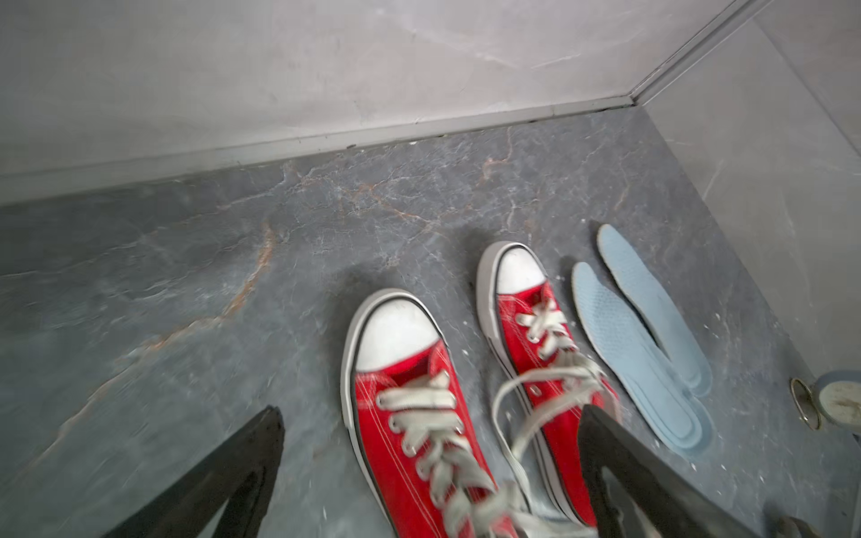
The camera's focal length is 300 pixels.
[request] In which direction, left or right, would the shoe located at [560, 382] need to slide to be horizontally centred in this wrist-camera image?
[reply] Left
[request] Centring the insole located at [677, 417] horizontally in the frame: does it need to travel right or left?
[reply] Left
